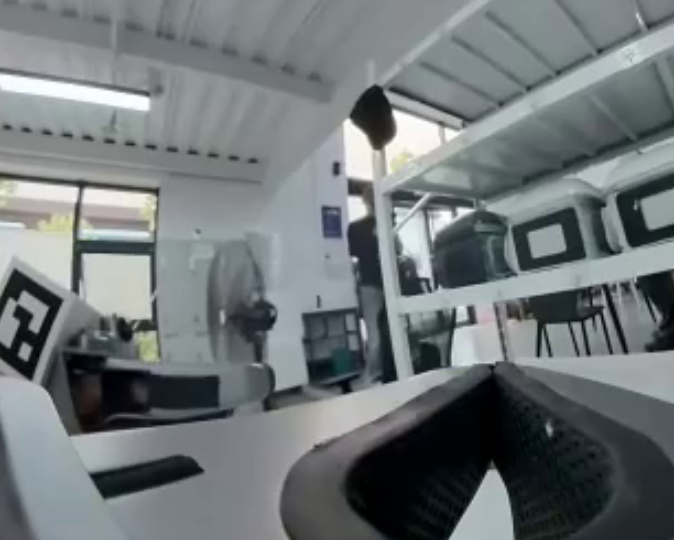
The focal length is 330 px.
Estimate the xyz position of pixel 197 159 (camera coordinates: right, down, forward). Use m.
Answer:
(-1.702, -1.202, 4.044)

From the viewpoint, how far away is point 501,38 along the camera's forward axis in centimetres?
87.0

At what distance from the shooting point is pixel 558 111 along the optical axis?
64.6cm

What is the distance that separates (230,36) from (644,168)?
266.6 centimetres

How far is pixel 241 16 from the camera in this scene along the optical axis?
1.997 m

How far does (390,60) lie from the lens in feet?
6.911

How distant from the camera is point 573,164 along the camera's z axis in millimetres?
999

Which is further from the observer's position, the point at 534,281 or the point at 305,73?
the point at 305,73

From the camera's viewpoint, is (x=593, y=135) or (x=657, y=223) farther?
(x=593, y=135)

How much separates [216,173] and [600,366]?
167.38 inches

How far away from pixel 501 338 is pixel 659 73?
1255 mm

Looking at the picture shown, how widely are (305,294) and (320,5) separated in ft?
10.436

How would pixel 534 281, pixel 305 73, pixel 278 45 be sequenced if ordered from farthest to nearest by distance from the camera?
pixel 305 73 > pixel 278 45 > pixel 534 281

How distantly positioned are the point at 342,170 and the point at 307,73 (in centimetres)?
242.0

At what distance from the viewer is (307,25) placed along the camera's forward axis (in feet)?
6.772

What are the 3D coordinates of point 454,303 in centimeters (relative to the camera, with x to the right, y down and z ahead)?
(31.0, 9.8, 88.2)

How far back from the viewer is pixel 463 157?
0.941 m

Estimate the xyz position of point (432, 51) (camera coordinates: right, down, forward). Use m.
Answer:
(0.275, -0.755, 0.980)

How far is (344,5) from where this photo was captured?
1861mm

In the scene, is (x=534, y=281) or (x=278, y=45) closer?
(x=534, y=281)

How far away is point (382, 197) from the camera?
1.170m

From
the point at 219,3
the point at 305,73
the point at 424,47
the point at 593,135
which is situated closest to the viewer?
the point at 593,135

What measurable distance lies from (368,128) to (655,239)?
38.66 inches
